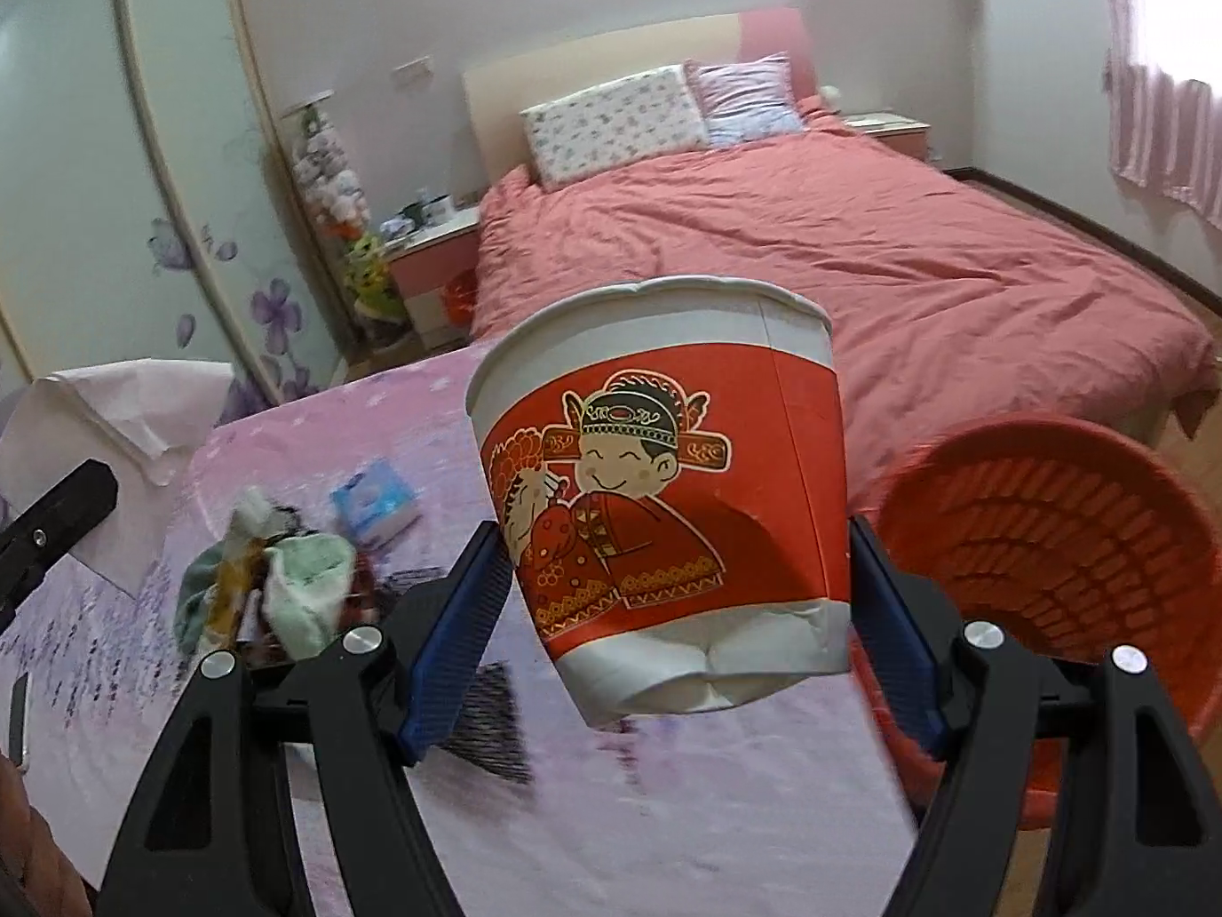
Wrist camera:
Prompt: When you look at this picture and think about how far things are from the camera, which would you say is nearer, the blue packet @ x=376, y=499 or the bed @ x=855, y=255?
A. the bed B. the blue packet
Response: B

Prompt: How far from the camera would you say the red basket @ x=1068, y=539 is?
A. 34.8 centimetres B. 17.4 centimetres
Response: A

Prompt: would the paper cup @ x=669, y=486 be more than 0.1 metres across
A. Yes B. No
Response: B

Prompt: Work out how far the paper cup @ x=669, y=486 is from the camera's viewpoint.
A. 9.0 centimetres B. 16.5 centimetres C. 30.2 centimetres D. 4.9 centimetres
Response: A

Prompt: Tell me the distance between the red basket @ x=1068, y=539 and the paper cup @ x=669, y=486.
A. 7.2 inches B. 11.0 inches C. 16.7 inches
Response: C

